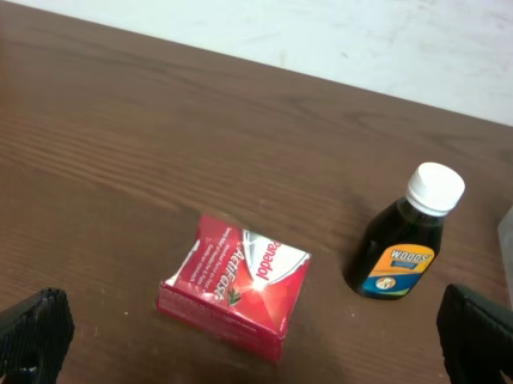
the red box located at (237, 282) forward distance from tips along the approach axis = 119 mm.
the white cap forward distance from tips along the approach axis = 134 mm.
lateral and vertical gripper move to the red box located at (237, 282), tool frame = 5 mm left; 101 mm down.
